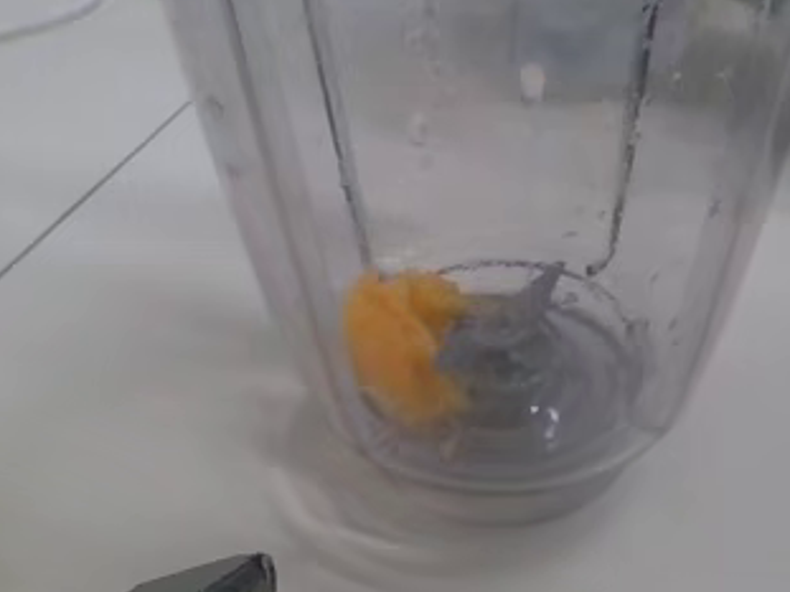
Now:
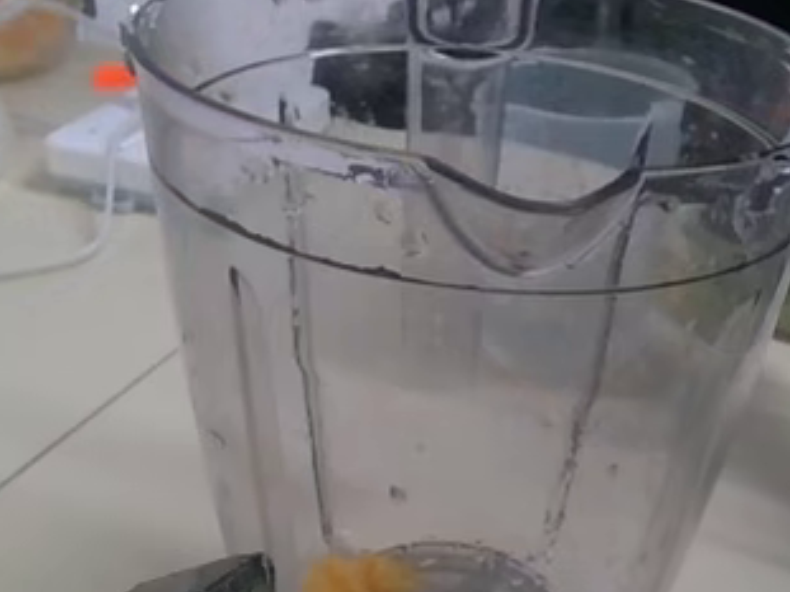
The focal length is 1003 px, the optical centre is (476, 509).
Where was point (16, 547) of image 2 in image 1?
[45, 308]
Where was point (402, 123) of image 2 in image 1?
out of view
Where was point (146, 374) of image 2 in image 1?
[162, 123]
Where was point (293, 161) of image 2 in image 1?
out of view
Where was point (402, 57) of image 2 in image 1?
out of view
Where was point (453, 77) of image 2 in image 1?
out of view
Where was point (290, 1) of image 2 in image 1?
out of view
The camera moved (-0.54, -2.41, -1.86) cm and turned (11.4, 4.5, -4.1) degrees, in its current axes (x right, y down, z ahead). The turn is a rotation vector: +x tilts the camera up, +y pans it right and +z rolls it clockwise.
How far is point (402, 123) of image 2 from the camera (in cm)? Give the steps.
Same point in image 1: out of view, so can't triangulate
Depth ≈ 23.9 cm
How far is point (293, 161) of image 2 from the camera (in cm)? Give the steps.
Same point in image 1: out of view, so can't triangulate
Depth ≈ 13.7 cm
